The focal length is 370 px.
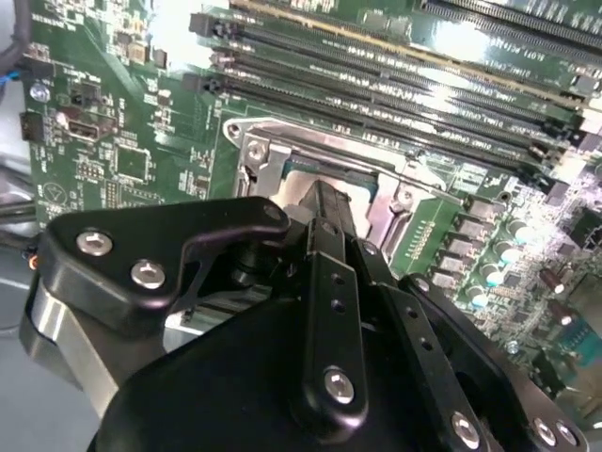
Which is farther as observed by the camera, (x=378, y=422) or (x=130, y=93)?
(x=130, y=93)

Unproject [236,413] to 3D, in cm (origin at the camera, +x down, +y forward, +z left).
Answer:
(3.0, 5.8, 1.0)

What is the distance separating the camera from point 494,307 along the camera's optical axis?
20.3cm

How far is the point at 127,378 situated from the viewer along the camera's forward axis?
6.2cm

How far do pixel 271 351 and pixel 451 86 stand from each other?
0.130 metres

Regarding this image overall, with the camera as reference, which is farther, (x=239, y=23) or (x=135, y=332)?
(x=239, y=23)

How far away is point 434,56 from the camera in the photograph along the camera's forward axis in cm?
14.5

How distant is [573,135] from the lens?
0.467 feet

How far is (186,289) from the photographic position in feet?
0.305

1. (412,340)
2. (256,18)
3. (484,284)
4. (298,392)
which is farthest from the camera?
(484,284)

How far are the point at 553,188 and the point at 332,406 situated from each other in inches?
5.45

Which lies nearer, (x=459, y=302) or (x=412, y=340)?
(x=412, y=340)

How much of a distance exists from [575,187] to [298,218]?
13.1 cm

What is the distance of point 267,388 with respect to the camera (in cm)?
6.5

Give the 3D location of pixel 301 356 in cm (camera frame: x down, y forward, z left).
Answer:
(2.4, 6.8, 0.0)

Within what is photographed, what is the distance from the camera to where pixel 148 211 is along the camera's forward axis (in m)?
0.085

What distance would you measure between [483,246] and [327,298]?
133 millimetres

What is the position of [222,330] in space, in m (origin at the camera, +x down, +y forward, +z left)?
(0.021, 0.072, 0.015)

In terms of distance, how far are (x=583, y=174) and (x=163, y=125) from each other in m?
0.190

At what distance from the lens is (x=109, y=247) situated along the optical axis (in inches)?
2.81

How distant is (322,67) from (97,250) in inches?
4.56

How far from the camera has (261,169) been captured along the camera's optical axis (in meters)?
0.168

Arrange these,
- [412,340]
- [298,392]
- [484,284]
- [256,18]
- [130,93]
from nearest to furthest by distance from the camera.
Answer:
[298,392]
[412,340]
[256,18]
[130,93]
[484,284]
